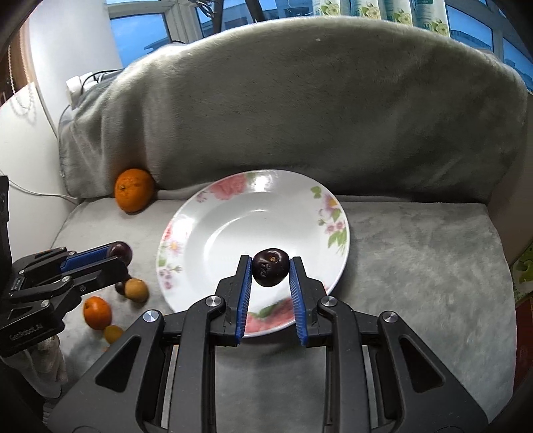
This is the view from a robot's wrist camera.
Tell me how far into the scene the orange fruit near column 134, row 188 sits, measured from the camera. 26.4 cm from the camera.
